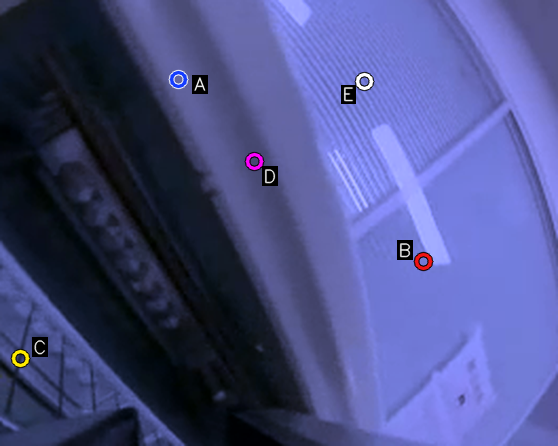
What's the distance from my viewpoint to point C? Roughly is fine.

22 cm

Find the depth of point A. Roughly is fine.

6 cm

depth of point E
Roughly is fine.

90 cm

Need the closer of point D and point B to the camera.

point D

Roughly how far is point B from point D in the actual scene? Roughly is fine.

95 cm

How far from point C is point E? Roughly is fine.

99 cm

